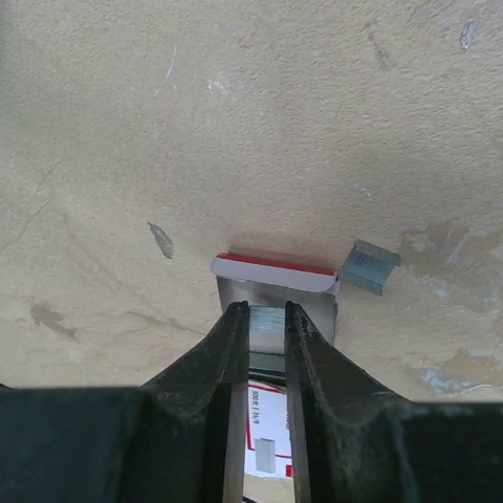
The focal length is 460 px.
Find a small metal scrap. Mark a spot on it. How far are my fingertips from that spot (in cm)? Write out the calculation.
Where the fingertips would meet: at (265, 338), depth: about 14.8 cm
Small metal scrap: at (369, 264), depth: about 14.2 cm
Forward = object depth - fingertip depth = 14.2 - 14.8 = -0.6 cm
Right of the fingertips: about 3.2 cm
Down from the fingertips: about -2.4 cm
Straight-line distance = sqrt(forward^2 + right^2 + down^2) = sqrt((-0.6)^2 + 3.2^2 + (-2.4)^2) = 4.0 cm
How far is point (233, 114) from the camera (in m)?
0.125
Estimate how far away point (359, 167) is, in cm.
12.5
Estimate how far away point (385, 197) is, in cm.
12.9
